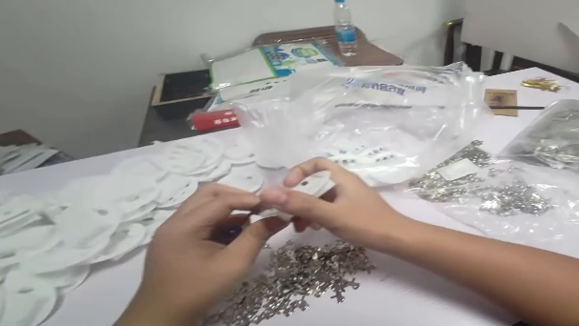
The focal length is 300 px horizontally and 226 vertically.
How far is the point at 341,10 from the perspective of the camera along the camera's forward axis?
1011 millimetres

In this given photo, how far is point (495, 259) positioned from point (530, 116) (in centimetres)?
48.3

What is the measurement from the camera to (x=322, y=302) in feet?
1.070

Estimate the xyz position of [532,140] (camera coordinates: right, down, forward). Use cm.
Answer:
(36.4, -5.0, 37.3)

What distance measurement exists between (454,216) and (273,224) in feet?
0.755

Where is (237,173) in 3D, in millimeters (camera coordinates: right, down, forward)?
(-75, 22, 556)

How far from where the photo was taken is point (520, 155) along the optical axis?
384 mm

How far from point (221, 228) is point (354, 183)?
0.124m

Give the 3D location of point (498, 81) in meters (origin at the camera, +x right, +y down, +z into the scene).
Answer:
(0.503, -0.282, 0.637)

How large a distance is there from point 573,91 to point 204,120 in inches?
33.37

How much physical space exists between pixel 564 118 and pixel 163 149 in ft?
2.089

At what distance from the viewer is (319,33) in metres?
1.303

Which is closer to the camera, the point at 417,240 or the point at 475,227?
the point at 417,240

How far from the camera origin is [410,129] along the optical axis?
0.543 m

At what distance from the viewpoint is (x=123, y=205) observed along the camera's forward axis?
0.481 meters

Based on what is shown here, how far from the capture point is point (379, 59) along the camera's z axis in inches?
39.82

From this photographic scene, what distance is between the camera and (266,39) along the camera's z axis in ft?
4.207

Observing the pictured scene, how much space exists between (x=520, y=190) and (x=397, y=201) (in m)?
0.183

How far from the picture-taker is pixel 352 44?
41.76 inches
